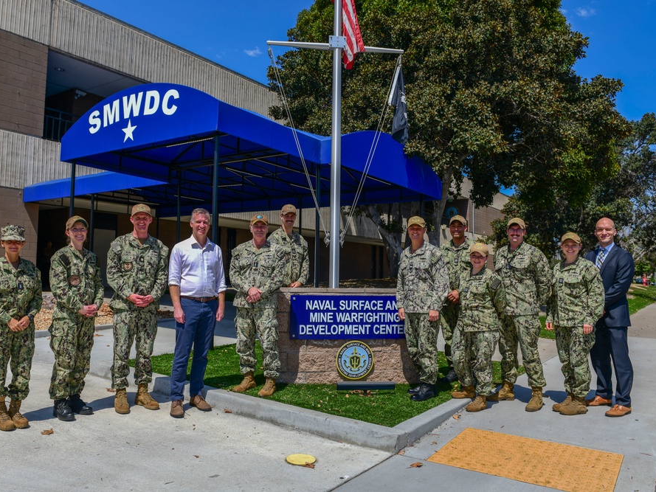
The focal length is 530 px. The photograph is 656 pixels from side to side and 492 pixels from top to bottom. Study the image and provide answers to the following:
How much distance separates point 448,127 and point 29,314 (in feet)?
41.1

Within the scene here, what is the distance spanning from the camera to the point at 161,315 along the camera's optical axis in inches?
513

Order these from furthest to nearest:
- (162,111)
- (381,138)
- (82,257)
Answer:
(381,138), (162,111), (82,257)

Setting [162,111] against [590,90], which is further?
[590,90]

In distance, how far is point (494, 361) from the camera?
28.3ft

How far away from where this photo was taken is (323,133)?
1838 centimetres

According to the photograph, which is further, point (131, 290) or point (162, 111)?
point (162, 111)

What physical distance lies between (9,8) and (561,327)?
18700mm

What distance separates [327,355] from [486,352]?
1826mm

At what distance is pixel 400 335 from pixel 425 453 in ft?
6.61

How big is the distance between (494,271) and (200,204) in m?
13.3

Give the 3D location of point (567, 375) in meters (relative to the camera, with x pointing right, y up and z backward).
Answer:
(2.53, -1.37, -5.68)

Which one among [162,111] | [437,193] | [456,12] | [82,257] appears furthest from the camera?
[456,12]

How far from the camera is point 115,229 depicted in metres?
22.1

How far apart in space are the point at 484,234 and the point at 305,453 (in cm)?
4441

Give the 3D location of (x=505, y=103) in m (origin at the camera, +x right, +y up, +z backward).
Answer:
(5.12, 4.12, -15.48)

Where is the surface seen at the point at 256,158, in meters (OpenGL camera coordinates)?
(-1.33, 1.62, -9.80)

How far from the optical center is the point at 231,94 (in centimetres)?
2436

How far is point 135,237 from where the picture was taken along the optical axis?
5323 mm

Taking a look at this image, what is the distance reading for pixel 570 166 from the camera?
17.3m

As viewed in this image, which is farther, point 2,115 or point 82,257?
point 2,115

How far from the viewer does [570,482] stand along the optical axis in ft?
12.8

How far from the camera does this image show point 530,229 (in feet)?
107
